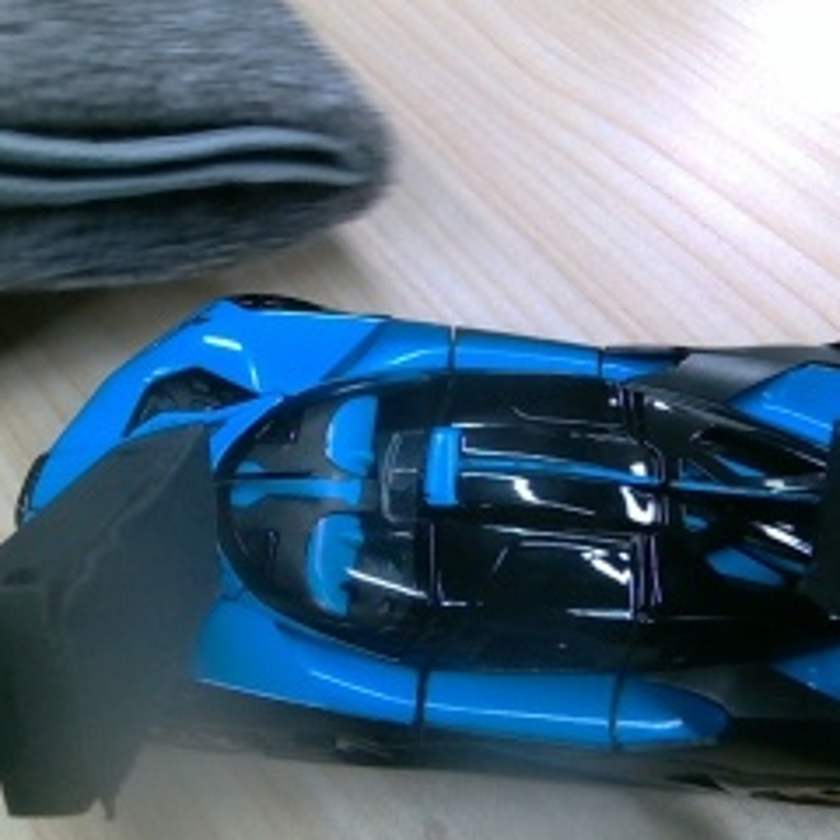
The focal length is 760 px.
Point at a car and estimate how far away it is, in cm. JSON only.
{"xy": [516, 509], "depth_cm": 9.7}
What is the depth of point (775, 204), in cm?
18.0
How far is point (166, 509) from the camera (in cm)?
7.5
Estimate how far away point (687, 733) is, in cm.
9.3
